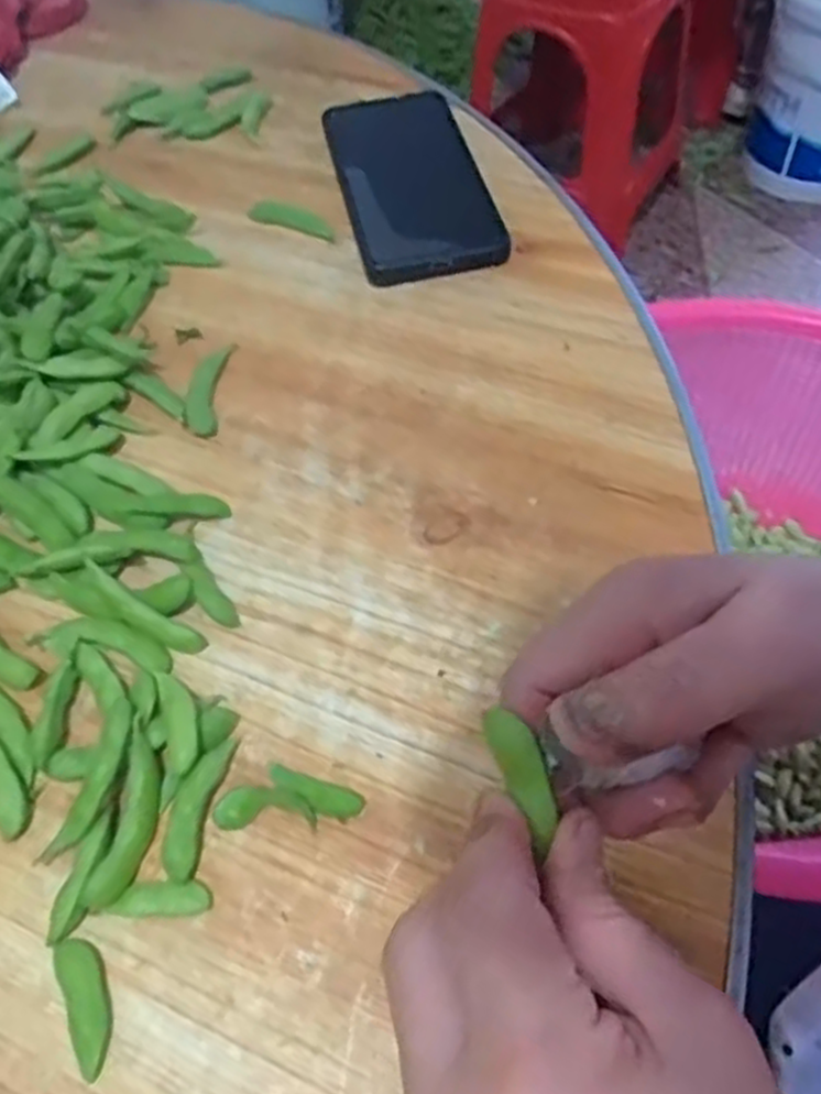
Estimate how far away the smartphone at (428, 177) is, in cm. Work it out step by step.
Edge pixels: (390, 97), (444, 276)
True size across the view ≈ 10.4 cm
Size in the image = √((444 - 390)² + (276 - 97)²) = 187 px
Focal length ≈ 840 px
Distance = focal length · true size / size in the image = 840 · 10.4 / 187 = 46.7 cm
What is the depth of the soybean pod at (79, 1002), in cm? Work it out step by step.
Edge pixels: (61, 940), (94, 1082)
True size across the view ≈ 4.5 cm
Size in the image = √((94 - 61)² + (1082 - 940)²) = 146 px
Distance = focal length · true size / size in the image = 840 · 4.5 / 146 = 25.9 cm
